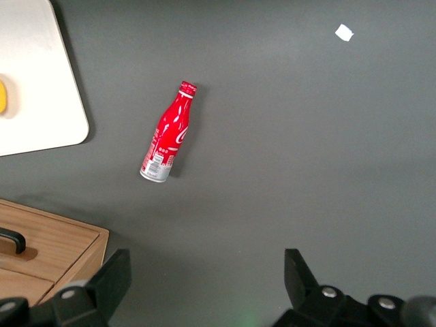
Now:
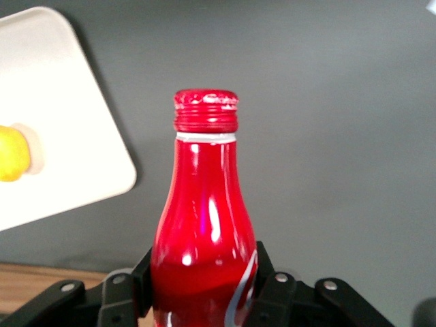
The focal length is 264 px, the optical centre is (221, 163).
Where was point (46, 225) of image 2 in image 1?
[12, 163]
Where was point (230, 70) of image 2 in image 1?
[171, 57]
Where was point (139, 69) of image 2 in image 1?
[101, 47]
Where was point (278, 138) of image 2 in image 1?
[206, 118]
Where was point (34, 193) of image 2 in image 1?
[6, 134]
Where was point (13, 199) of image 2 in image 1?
out of view
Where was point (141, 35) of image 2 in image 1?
[105, 20]
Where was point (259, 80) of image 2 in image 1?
[194, 68]
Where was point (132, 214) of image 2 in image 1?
[82, 164]
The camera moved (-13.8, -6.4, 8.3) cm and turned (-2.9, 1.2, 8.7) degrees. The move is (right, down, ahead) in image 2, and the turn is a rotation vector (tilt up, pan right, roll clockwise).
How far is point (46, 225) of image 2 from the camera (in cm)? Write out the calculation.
Match in image 1: (12, 163)
Lens distortion: small
Corrected for the turn = (12, 163) rotated by (2.9, -1.2, -8.7) degrees = (5, 182)
Disparity in y = 182 - 225 = -43 px
Pixels from centre = 182 - 163 = 19 px
Depth = (focal length * move down - pixels from centre * move ahead) / disparity = (264 * (-6.4) - 19 * 8.3) / (-43) = (-1689.6 - 157.7) / (-43) = -1847.3 / (-43) = 43.0 cm
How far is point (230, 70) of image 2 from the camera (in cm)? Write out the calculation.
Match in image 1: (171, 57)
Lens distortion: small
Corrected for the turn = (171, 57) rotated by (2.9, -1.2, -8.7) degrees = (147, 50)
Disparity in x = 147 - 230 = -83 px
Pixels from centre = 147 - 221 = -74 px
Depth = (focal length * move right - pixels from centre * move ahead) / disparity = (264 * (-13.8) - (-74) * 8.3) / (-83) = (-3643.2 - (-614.2)) / (-83) = -3029 / (-83) = 36.5 cm
